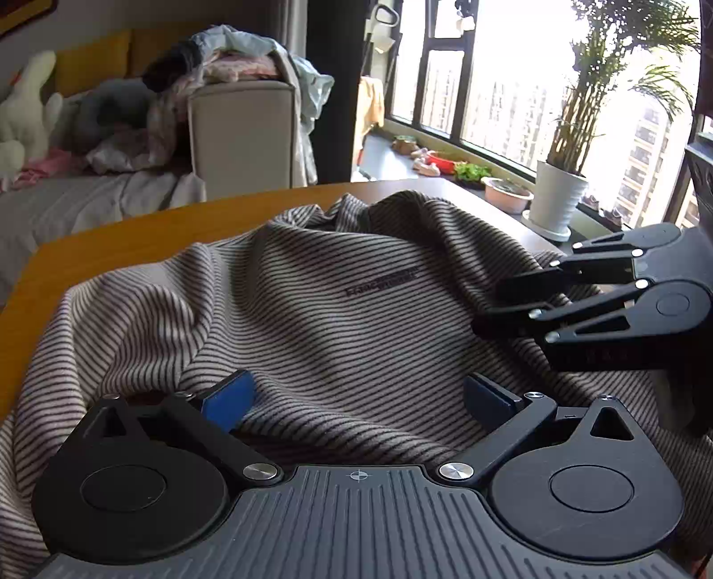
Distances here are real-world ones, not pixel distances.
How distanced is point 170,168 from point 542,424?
2.758 ft

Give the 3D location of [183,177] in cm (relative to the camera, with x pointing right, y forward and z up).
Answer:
(-38.7, 64.3, 26.1)

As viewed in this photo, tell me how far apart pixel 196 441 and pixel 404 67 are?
401.2 centimetres

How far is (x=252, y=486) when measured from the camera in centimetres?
5.7

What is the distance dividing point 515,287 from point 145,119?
1.250 m

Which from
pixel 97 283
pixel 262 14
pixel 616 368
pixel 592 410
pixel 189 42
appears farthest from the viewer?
pixel 262 14

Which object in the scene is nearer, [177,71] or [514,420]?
[514,420]

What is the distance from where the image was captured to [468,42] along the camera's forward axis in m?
2.130

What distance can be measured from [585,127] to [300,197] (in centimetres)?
172.9

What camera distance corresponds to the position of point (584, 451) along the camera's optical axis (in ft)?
0.188

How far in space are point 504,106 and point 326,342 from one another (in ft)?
8.918

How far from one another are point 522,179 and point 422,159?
2.697 ft

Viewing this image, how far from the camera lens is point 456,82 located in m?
2.483

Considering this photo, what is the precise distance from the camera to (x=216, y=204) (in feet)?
1.164

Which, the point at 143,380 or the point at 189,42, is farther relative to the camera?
the point at 189,42

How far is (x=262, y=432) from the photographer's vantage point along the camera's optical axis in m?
0.125

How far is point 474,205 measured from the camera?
0.415m

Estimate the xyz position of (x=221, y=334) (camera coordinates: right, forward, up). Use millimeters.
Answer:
(-75, 175, -22)

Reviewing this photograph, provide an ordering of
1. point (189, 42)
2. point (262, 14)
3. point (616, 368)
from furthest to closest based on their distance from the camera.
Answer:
point (262, 14) → point (189, 42) → point (616, 368)

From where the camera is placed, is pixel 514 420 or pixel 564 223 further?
pixel 564 223

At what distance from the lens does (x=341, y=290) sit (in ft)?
0.716

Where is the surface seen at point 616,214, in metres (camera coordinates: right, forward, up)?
(1.526, 1.477, 0.473)

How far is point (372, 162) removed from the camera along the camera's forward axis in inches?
99.40
